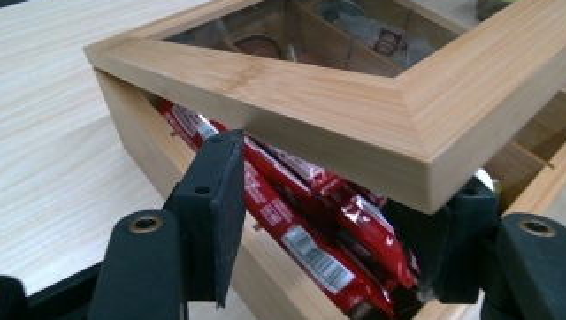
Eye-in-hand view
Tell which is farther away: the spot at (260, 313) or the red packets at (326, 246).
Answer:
The spot at (260, 313)
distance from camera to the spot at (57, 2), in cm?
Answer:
41.2 centimetres
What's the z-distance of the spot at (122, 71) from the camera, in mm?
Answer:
200 millimetres
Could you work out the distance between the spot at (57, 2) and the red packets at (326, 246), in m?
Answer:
0.415 metres
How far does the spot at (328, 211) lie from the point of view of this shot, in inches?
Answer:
6.9 inches
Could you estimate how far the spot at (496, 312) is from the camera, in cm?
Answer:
6.9 centimetres
